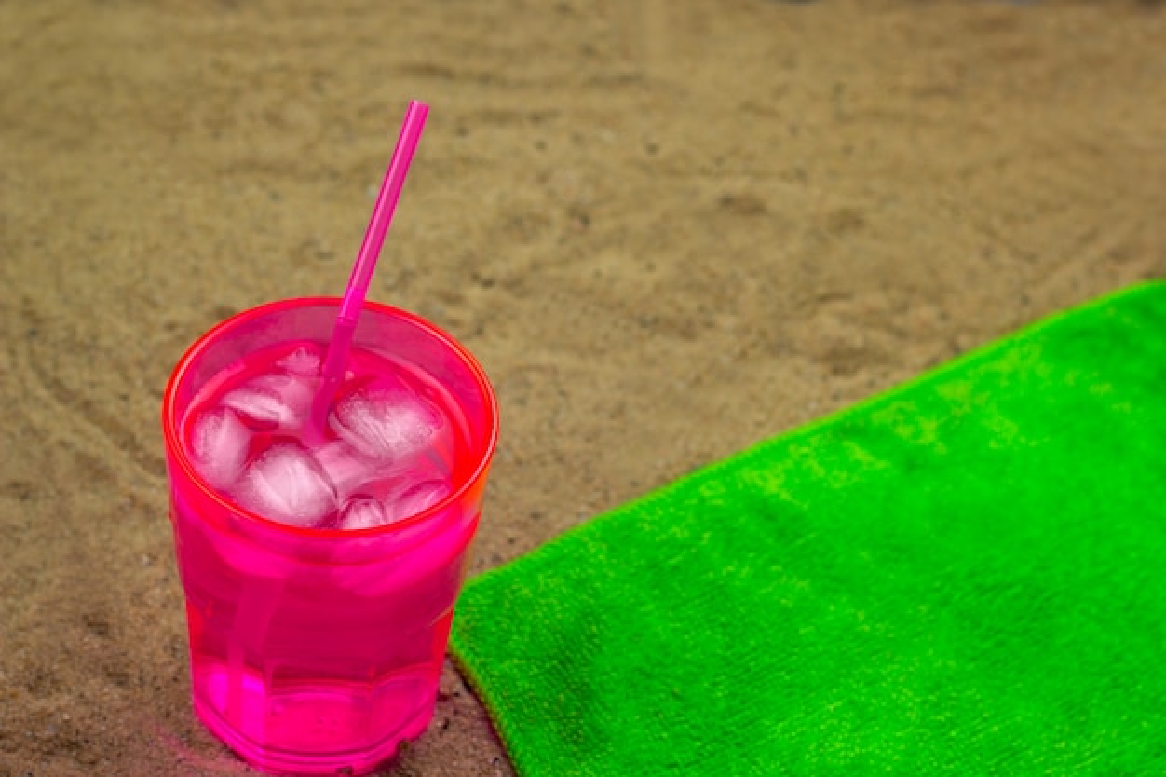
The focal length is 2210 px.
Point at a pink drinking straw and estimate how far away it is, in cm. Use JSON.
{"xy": [367, 261], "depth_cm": 58.6}
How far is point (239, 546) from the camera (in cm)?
57.2
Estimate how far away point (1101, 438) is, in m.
0.794
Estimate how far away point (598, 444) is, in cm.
77.3
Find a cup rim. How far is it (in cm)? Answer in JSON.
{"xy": [315, 531], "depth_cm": 56.1}
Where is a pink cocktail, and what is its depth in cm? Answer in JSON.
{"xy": [323, 526], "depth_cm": 58.7}
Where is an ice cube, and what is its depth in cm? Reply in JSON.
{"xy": [386, 422], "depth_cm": 60.4}
